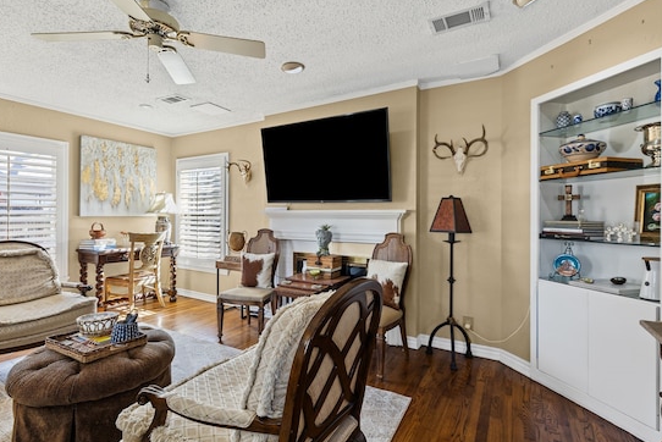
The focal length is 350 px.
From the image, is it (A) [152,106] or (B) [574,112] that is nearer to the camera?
(B) [574,112]

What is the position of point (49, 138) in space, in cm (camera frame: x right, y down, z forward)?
(-353, -103, 415)

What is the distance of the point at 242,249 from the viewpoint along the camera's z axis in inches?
187

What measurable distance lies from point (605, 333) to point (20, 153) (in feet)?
19.3

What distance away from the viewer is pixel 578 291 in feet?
8.59

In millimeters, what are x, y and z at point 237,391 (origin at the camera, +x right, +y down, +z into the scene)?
(-406, 733, 1485)

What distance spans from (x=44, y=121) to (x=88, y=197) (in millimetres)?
1043

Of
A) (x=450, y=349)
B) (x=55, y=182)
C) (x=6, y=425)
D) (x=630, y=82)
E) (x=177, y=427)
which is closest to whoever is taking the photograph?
(x=177, y=427)

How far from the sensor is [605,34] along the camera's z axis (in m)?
2.49

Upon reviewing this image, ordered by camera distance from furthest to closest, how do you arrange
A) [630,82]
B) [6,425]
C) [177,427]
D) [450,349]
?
[450,349]
[630,82]
[6,425]
[177,427]

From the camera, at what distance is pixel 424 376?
300 cm

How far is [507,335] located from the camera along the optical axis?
3277 millimetres

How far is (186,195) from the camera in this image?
5555 millimetres

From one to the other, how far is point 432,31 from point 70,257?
4932mm

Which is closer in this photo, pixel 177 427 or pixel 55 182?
pixel 177 427

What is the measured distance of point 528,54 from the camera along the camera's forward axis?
301 centimetres

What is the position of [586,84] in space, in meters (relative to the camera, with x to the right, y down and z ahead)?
(1.82, -0.98, 2.57)

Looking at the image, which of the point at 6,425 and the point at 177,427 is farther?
the point at 6,425

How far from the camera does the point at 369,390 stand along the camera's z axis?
8.98 feet

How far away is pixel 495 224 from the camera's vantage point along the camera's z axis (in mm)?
3366

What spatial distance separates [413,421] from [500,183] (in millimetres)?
2215

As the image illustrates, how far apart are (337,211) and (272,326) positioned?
2.77 meters

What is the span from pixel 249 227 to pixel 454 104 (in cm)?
305
